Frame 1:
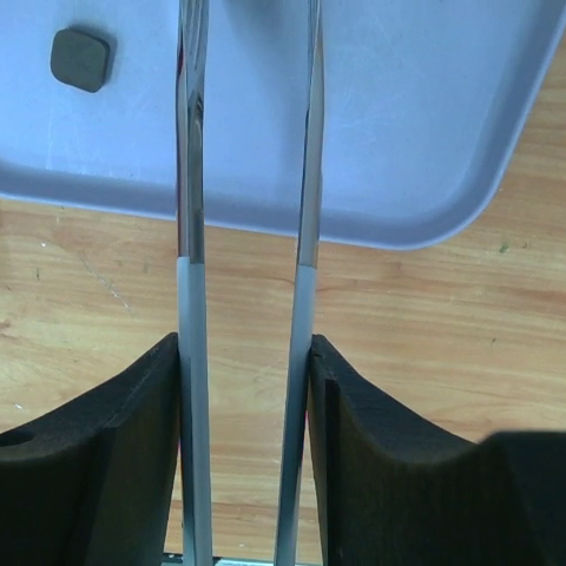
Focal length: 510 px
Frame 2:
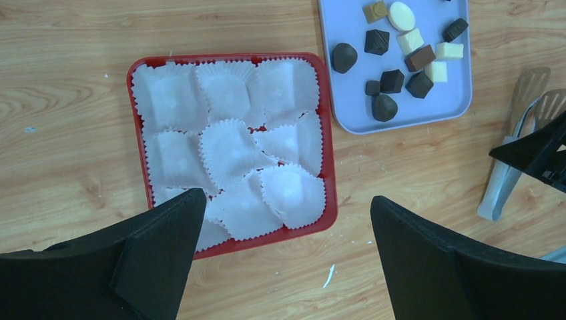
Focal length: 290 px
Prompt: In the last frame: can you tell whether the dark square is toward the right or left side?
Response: right

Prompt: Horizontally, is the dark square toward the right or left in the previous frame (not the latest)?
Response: left

